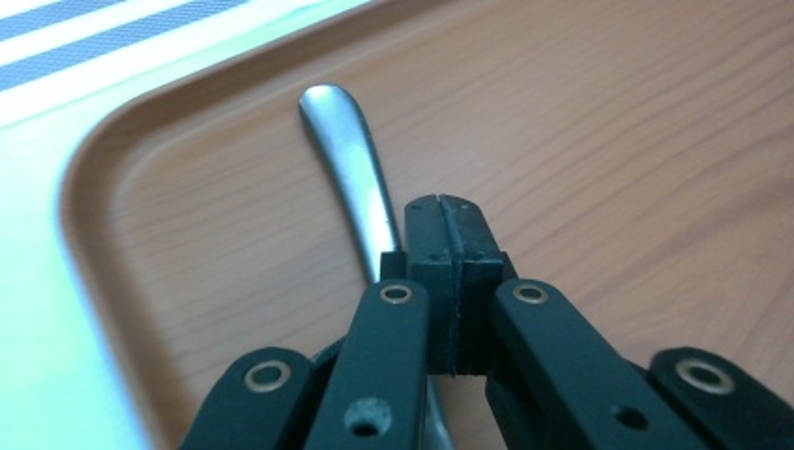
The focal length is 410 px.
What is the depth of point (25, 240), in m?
0.114
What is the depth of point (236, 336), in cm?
10.4
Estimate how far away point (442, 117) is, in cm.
13.9
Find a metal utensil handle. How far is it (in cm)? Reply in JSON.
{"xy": [332, 115], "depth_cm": 11.4}
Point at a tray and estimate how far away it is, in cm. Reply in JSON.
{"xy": [594, 115], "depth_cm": 14.5}
